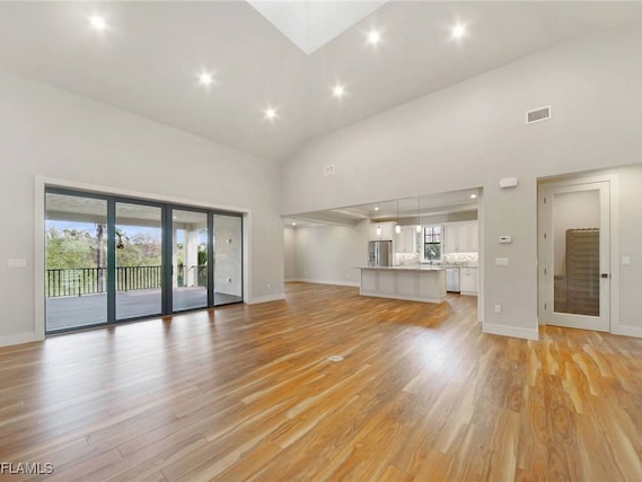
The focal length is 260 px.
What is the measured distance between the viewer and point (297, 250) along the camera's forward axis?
12498mm

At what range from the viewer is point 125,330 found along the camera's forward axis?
4.65 metres

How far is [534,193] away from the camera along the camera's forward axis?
375 centimetres

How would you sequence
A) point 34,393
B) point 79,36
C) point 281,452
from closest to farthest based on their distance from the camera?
point 281,452 → point 34,393 → point 79,36

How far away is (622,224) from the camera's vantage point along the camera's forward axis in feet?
12.5

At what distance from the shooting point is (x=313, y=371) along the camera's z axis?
113 inches

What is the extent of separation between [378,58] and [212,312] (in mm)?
5991

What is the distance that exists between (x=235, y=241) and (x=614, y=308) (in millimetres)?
7705

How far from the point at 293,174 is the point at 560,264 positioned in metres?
6.38

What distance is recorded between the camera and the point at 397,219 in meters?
9.74

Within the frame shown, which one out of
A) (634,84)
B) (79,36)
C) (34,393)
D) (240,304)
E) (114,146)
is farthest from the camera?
(240,304)

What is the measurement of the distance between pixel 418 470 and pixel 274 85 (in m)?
5.75

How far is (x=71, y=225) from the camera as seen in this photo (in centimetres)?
482

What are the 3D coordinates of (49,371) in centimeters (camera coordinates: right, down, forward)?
(-299, 145, 307)

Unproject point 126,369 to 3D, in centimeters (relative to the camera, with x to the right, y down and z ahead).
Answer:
(-217, 145, 307)

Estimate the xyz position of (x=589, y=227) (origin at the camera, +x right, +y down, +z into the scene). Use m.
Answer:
(4.55, -0.23, 4.12)

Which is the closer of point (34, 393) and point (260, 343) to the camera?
point (34, 393)

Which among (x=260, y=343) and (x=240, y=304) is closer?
(x=260, y=343)

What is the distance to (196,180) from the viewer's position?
239 inches

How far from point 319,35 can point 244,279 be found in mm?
5533

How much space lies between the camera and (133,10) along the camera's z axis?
138 inches

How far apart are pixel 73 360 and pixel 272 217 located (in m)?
5.05

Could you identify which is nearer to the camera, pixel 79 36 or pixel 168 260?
pixel 79 36
